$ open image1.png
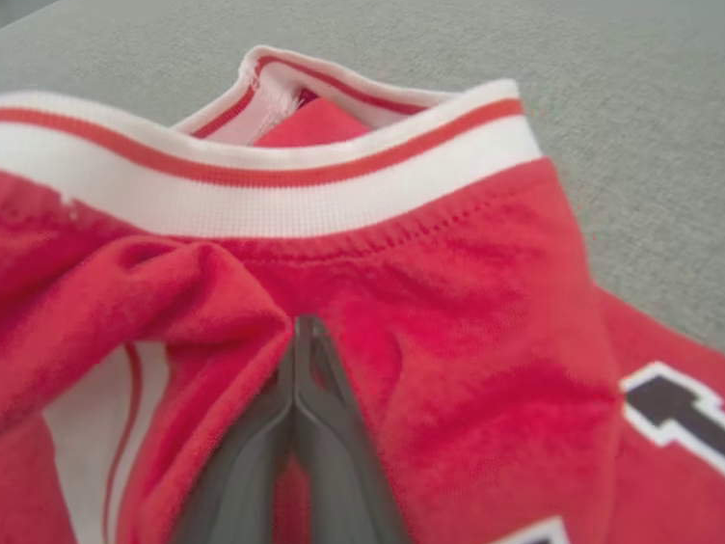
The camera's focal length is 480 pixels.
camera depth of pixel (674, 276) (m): 0.137
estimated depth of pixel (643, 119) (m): 0.185
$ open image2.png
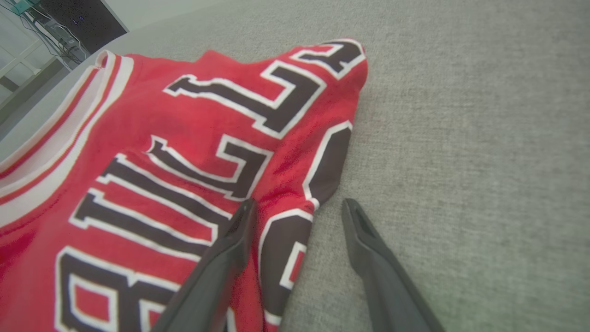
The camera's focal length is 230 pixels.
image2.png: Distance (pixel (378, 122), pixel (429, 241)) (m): 0.051
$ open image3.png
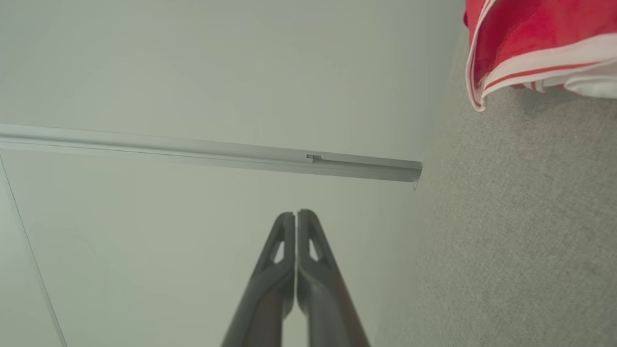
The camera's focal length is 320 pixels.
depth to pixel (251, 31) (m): 0.619
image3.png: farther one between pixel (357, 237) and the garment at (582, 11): pixel (357, 237)
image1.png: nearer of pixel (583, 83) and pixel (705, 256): pixel (705, 256)
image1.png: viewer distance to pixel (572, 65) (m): 0.201
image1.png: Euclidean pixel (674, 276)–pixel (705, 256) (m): 0.012
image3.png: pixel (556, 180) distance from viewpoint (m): 0.195
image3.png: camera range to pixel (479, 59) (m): 0.216
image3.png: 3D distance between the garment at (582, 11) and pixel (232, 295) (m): 0.902
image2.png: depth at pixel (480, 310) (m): 0.058
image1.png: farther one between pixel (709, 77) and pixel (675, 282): pixel (709, 77)
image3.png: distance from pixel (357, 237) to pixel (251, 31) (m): 0.531
